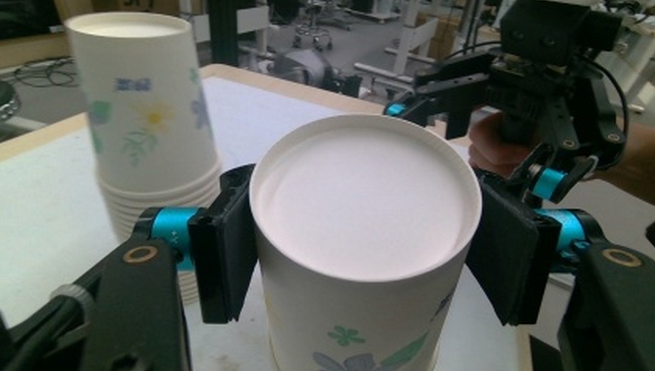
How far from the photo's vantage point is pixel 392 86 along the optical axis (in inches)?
92.83

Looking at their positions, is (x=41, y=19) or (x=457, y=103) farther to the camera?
(x=41, y=19)

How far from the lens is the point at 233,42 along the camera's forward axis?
1.32 m

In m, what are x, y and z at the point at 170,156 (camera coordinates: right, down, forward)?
(-0.083, -0.015, 0.179)

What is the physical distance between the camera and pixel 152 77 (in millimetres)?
157

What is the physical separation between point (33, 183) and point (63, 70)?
2.31 metres

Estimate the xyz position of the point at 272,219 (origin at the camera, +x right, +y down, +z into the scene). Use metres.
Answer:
(-0.014, 0.008, 0.084)

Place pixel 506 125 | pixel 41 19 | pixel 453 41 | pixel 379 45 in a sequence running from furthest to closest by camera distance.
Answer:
1. pixel 379 45
2. pixel 453 41
3. pixel 41 19
4. pixel 506 125

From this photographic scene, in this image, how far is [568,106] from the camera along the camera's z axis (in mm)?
206

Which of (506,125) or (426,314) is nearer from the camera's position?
(426,314)

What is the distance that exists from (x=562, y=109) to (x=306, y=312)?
19.3 centimetres

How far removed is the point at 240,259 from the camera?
8.4 cm

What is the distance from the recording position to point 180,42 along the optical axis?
0.16 metres

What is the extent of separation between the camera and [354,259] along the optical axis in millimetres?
77

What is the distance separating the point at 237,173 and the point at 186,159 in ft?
0.34

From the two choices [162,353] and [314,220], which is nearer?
[162,353]

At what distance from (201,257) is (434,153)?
69mm

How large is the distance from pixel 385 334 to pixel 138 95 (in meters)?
0.15

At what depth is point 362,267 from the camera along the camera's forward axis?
0.247 feet

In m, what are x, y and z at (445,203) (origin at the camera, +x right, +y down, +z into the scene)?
(0.030, 0.005, 0.086)

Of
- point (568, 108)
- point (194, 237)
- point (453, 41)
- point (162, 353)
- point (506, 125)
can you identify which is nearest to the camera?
point (162, 353)

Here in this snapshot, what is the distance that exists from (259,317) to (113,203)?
0.403ft

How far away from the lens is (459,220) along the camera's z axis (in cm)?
8.3
